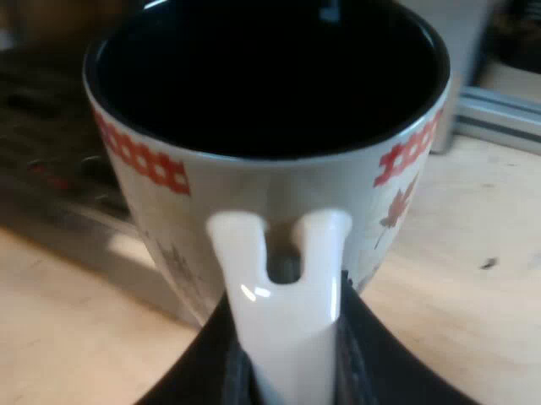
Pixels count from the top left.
What's the camera's distance to the spot at pixel (428, 197)? Tell me briefly. Maybe 40.9 cm.
distance camera the spot at pixel (30, 177)
Tell me briefly. About 36.1 cm.
how about the bench at (473, 278), is it farther than 60 cm from the camera
Answer yes or no. No
Check if the spot at pixel (59, 219) is closer to camera than the spot at pixel (305, 342). Answer yes or no. No
what depth is the spot at pixel (38, 305) at
Answer in a sentence. The camera is 35.3 cm from the spot at pixel (38, 305).
Can you tell how far the spot at pixel (512, 79) is from the camera? Tell me briefly. Around 51.3 cm.
Quick one: depth of the spot at pixel (139, 355)? Tell me briefly. Somewhere near 32.4 cm.
